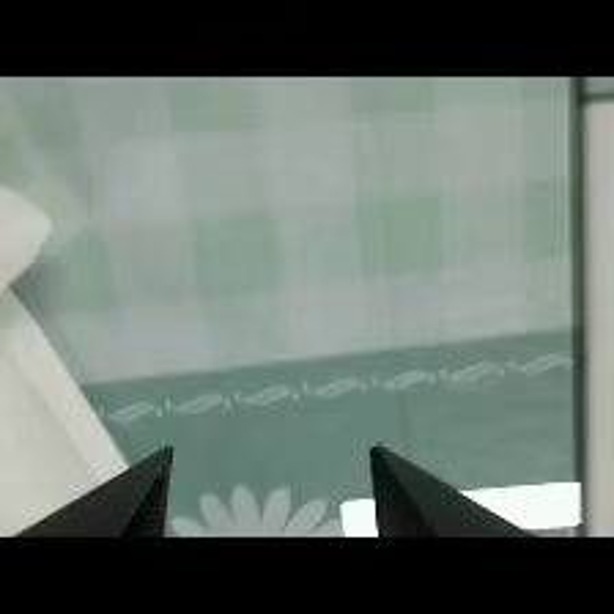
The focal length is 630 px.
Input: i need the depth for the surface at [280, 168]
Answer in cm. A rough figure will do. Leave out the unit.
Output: 29
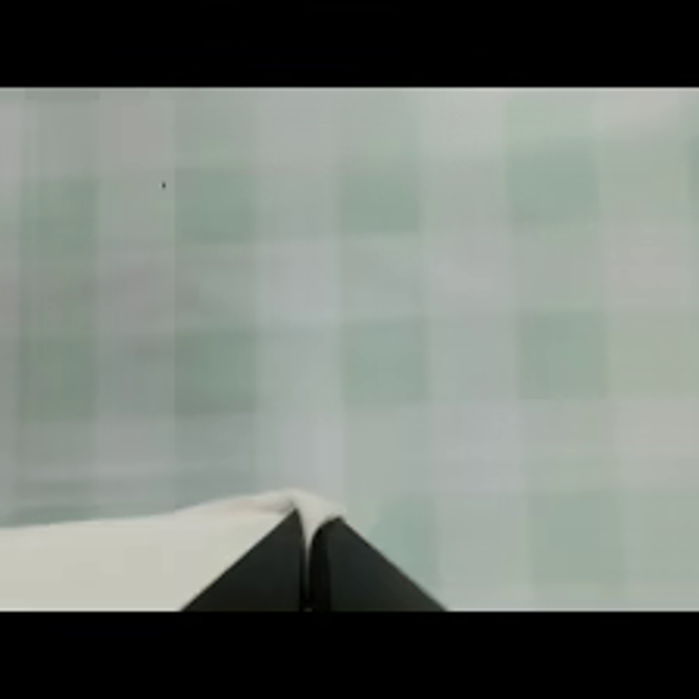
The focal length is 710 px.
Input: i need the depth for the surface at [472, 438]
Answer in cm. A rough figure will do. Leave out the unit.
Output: 32
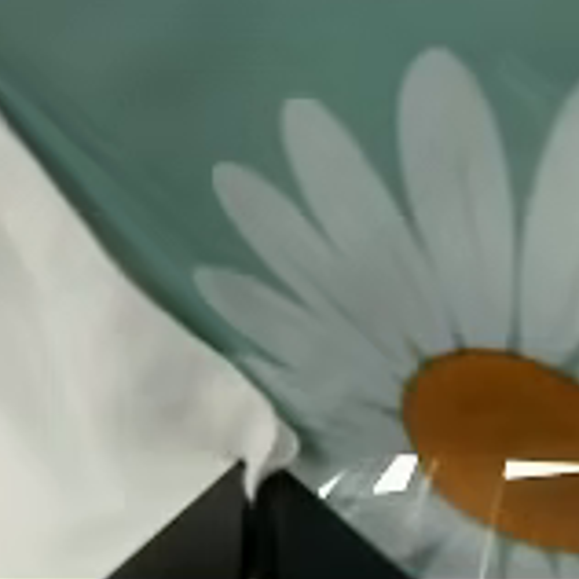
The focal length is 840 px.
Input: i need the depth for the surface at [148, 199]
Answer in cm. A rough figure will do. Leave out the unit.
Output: 15
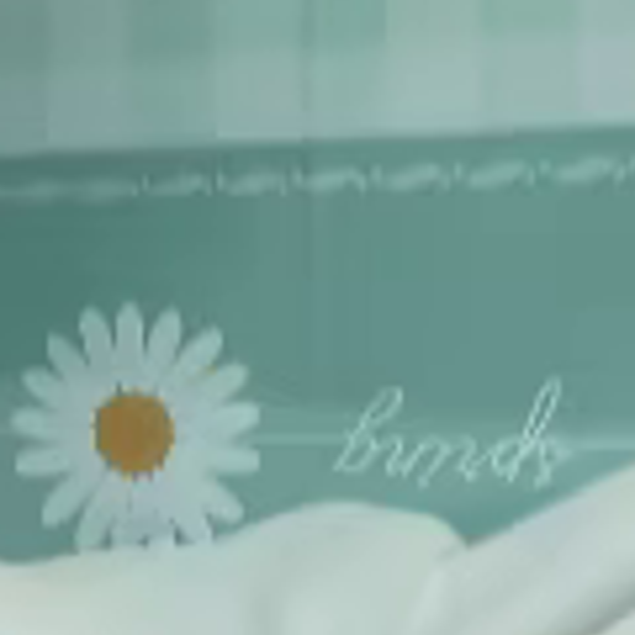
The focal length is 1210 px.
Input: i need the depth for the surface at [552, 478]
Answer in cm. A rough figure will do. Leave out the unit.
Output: 49
